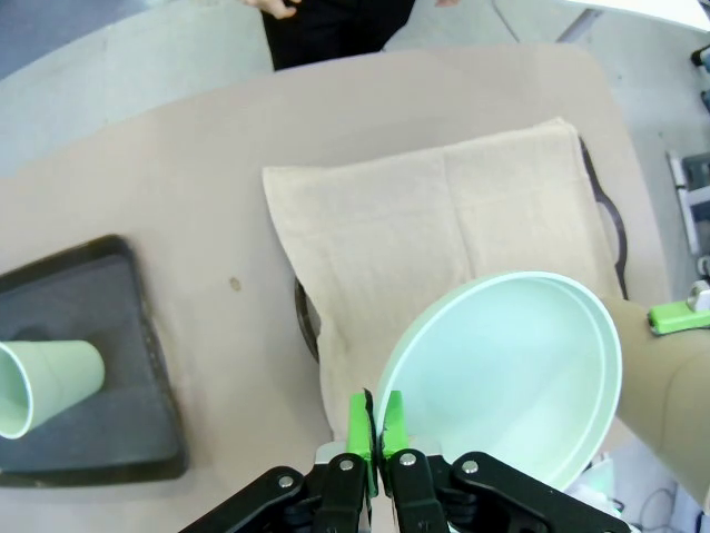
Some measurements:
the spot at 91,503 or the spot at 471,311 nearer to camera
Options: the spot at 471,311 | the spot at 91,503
the spot at 471,311
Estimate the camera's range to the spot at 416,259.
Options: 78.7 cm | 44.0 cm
44.0 cm
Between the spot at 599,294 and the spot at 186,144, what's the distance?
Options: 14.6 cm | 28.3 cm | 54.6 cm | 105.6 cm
54.6 cm
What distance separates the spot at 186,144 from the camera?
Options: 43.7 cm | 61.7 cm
43.7 cm
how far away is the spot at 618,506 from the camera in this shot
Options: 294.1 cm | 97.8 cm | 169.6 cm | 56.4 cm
56.4 cm
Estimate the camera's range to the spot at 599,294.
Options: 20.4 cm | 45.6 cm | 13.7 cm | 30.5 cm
45.6 cm
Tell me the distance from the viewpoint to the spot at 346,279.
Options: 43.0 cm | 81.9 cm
43.0 cm
